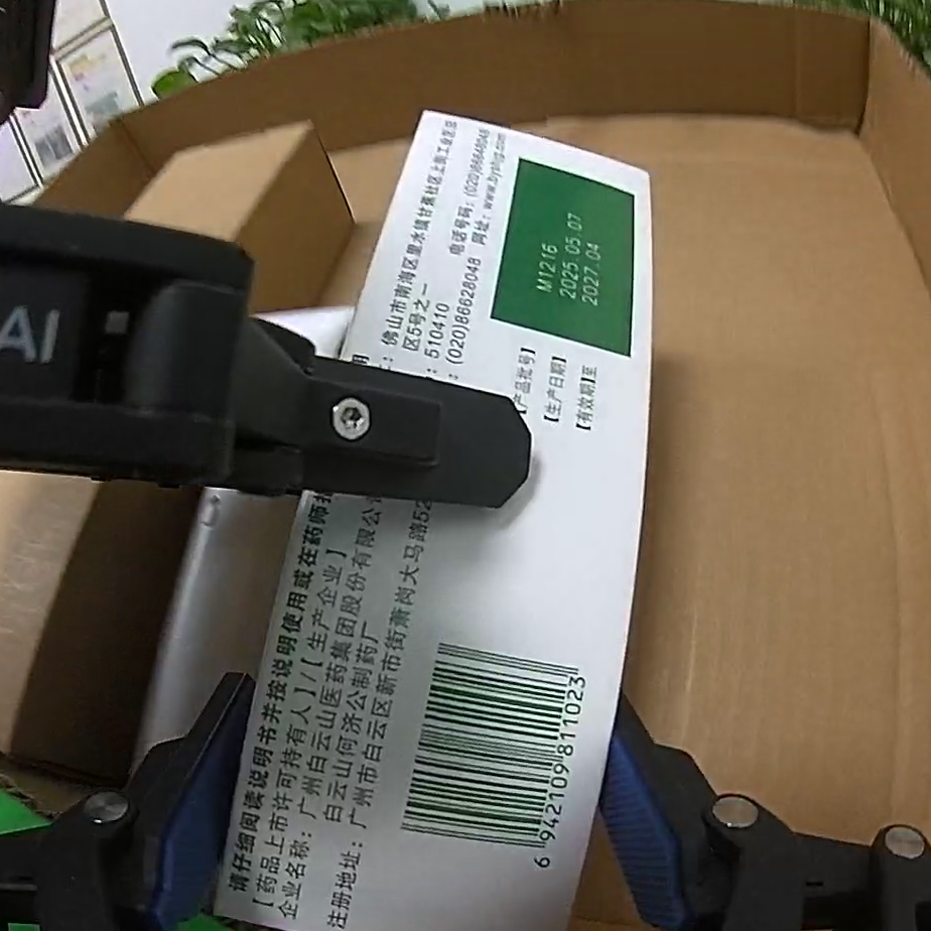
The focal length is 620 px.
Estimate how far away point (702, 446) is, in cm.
16.9
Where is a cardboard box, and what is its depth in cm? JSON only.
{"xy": [918, 448], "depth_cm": 14.2}
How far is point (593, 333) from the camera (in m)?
0.129
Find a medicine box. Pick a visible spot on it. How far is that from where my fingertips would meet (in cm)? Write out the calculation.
Where the fingertips would meet: at (424, 693), depth ≈ 12.9 cm
Medicine box: at (474, 629), depth ≈ 10.8 cm
Forward = object depth − fingertip depth = 10.8 − 12.9 = -2.1 cm
Right of the fingertips ≈ 0.9 cm
Down from the fingertips ≈ -1.8 cm
Total distance = √(forward² + right² + down²) = √((-2.1)² + 0.9² + (-1.8)²) = 2.9 cm
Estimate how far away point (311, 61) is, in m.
0.277
